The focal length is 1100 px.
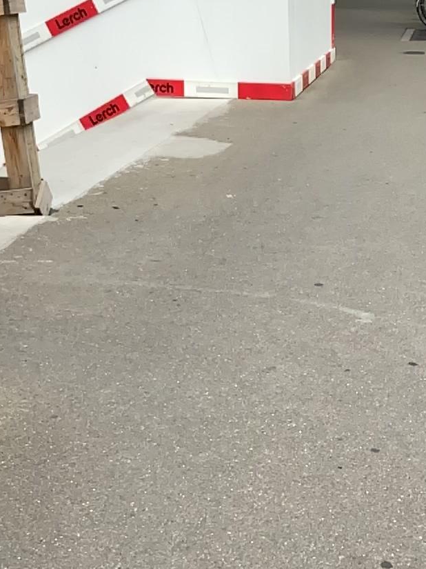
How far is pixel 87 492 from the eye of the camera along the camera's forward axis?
2928 millimetres

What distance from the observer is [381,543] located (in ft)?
8.58

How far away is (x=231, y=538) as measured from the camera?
8.75ft

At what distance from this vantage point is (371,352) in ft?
12.8

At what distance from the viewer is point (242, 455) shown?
10.2 feet

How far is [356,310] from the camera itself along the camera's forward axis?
434cm

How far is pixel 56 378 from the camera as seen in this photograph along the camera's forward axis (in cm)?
373

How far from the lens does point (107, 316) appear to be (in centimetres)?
436

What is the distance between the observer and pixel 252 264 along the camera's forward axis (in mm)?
4976
